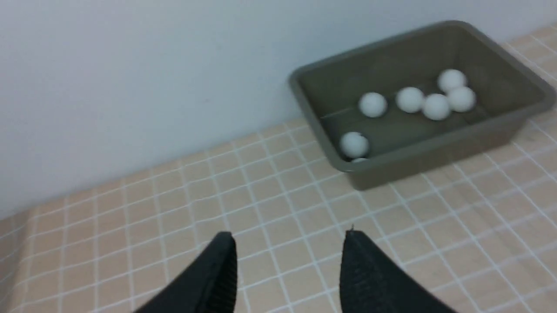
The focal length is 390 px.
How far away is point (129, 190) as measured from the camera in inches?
24.83

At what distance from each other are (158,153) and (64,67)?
0.652ft

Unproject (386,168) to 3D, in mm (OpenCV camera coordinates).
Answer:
(137, 8, 507)

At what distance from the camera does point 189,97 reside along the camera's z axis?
0.597m

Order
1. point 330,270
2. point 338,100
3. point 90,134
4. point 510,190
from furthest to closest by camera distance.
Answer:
point 338,100
point 90,134
point 510,190
point 330,270

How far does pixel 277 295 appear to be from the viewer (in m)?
0.476

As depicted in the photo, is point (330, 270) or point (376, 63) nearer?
point (330, 270)

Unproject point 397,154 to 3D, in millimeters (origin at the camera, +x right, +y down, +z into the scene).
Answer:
(140, -8, 472)

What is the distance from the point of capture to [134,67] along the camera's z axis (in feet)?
1.756

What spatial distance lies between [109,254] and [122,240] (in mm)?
25

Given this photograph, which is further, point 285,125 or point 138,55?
point 285,125

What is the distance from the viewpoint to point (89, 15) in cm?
47.1

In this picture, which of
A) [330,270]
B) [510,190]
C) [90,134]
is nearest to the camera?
[330,270]

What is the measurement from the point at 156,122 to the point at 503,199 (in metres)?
0.504

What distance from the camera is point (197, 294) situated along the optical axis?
8.1cm

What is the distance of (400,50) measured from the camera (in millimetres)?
623

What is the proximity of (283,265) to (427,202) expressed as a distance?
0.209 meters

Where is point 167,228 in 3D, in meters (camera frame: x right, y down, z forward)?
(-0.163, 0.097, 0.570)

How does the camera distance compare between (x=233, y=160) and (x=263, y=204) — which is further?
(x=233, y=160)

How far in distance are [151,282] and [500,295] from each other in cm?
41.9

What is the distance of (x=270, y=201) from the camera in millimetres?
570

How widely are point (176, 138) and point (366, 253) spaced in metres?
0.582

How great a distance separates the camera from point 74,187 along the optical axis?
655 mm
